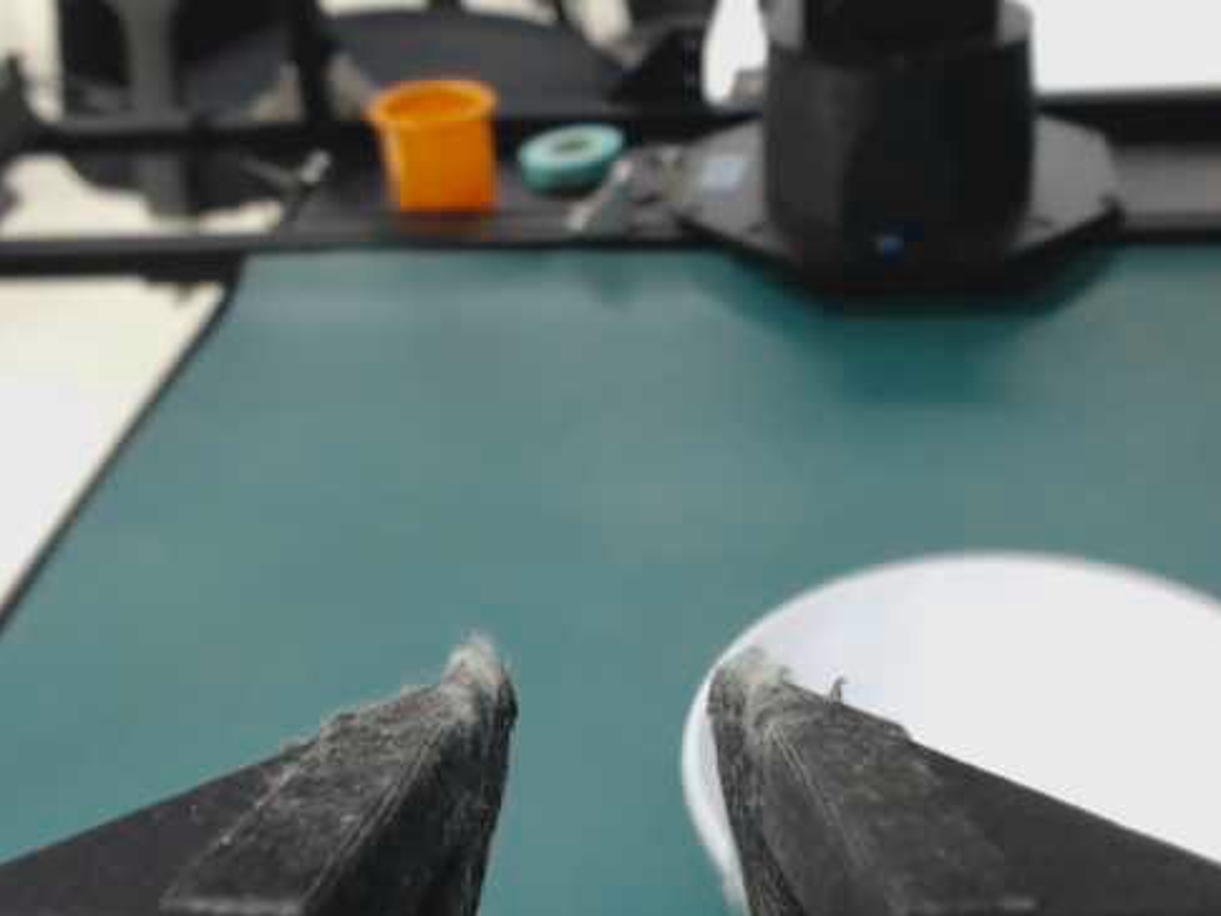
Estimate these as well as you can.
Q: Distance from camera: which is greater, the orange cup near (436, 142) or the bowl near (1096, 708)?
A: The orange cup
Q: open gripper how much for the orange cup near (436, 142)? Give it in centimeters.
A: Approx. 5.8 cm
